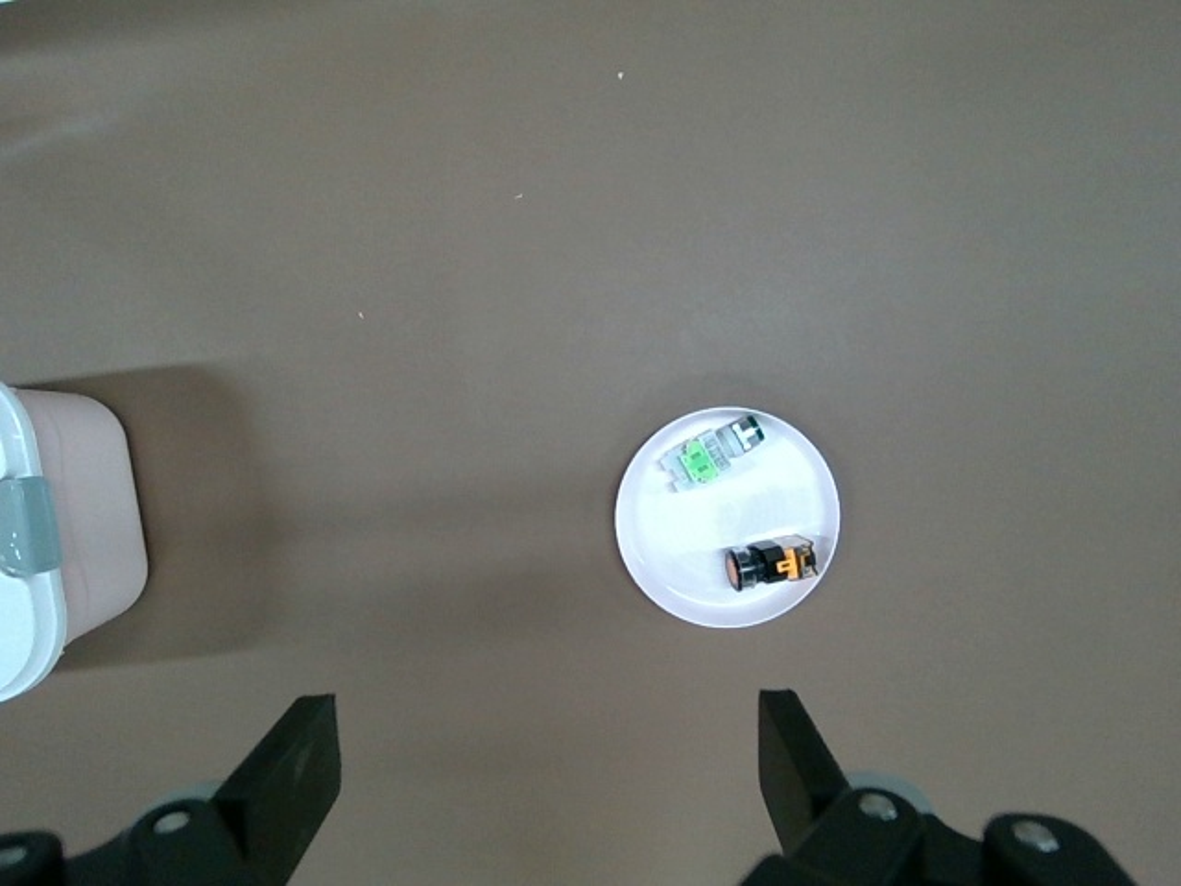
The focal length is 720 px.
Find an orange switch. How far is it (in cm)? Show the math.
Pixel: (772, 563)
Endpoints: (728, 570), (815, 554)
Size in the image = sqrt((815 - 728)^2 + (570 - 554)^2) = 88 px
Physical size: about 7.1 cm
Depth = focal length * physical size / size in the image = 720 * 7.1 / 88 = 58.1 cm
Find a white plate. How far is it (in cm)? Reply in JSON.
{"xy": [665, 554], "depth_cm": 61.1}
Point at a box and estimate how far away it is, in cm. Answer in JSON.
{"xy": [65, 536], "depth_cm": 50.8}
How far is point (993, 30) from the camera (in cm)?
57.3
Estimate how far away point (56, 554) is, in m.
0.48
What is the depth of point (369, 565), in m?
0.62
